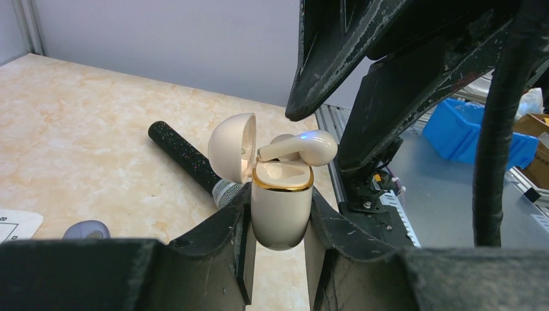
lens-to-pixel (199, 139) distance (centimetres) = 55.0
pixel (492, 49) distance from viewpoint (centimetres) = 10.9
larger camera distance pixel (434, 212) or pixel (332, 107) = pixel (332, 107)
